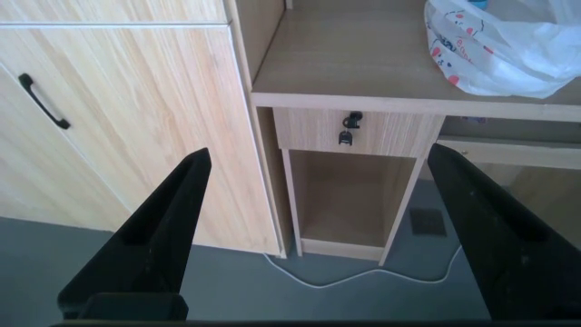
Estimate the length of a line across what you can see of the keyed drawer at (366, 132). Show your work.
Physical size ~ 28.0 cm
Endpoints: (276, 128), (436, 136)
Apparent size = sqrt((436 - 276)**2 + (136 - 128)**2) = 160 px
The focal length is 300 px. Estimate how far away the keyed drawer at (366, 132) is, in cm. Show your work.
Depth = focal length * physical size / apparent size = 300 * 28.0 / 160 = 52.5 cm
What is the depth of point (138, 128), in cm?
58.8
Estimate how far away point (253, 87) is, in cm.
49.6
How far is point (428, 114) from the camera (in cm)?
48.8
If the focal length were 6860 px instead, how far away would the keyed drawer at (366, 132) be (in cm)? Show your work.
Depth = focal length * physical size / apparent size = 6860 * 28.0 / 160 = 1200.5 cm
